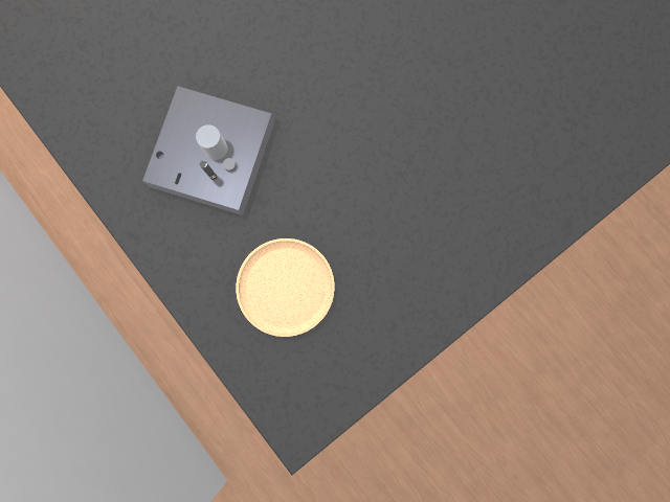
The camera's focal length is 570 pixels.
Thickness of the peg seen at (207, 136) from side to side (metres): 0.032
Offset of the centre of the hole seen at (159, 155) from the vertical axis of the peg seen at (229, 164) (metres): 0.101
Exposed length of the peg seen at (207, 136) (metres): 0.052
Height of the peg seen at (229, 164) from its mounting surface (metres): 0.010
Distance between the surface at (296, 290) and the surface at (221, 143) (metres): 0.224
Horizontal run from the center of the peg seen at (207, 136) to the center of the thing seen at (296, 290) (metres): 0.215
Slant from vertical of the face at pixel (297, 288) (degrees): 90
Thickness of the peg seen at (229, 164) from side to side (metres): 0.017
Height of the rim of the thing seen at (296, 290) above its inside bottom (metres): 0.008
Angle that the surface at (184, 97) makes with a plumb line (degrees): 90
